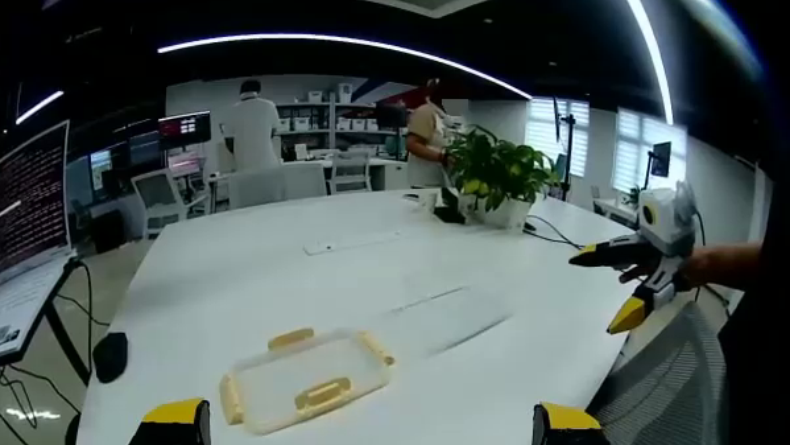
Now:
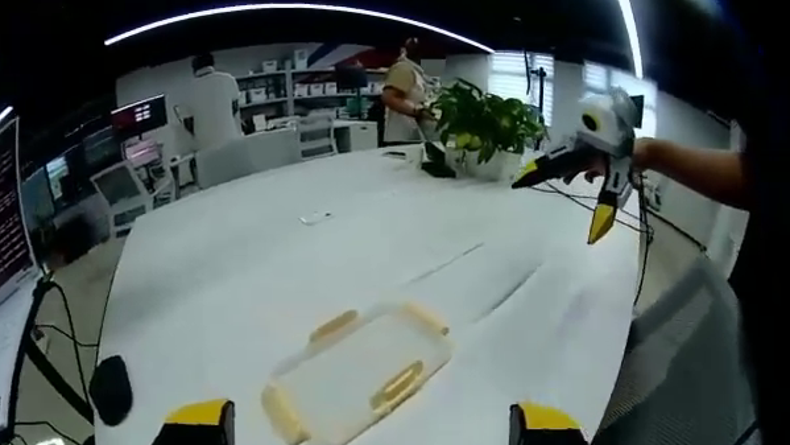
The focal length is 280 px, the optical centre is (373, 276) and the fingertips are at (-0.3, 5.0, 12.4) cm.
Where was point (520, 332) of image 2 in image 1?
[466, 372]
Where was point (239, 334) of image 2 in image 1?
[221, 335]
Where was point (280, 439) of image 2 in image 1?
[224, 419]
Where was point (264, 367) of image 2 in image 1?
[228, 362]
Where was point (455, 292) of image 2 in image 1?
[415, 329]
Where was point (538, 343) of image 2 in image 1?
[482, 386]
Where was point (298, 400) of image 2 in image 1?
[244, 391]
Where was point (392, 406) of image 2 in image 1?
[318, 411]
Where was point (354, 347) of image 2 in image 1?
[305, 360]
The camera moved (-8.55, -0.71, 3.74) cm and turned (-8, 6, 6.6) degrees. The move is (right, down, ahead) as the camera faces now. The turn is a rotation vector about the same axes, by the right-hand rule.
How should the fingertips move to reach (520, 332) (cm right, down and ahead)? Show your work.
In image 1: (466, 372)
Lens distortion: too large to triangulate
Depth ≈ 29.9 cm
Right of the camera ≈ 17.7 cm
Down from the camera ≈ 6.7 cm
From the fingertips = (right, down, depth) - fingertips = (17.7, 6.7, 29.9) - (-0.3, 5.0, 12.4) = (18.0, 1.7, 17.5) cm
Between the fingers? no
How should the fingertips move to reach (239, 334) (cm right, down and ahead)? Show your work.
In image 1: (221, 335)
Lens distortion: too large to triangulate
Depth ≈ 30.5 cm
Right of the camera ≈ -16.2 cm
Down from the camera ≈ 7.0 cm
From the fingertips = (right, down, depth) - fingertips = (-16.2, 7.0, 30.5) - (-0.3, 5.0, 12.4) = (-15.9, 2.0, 18.1) cm
Between the fingers? no
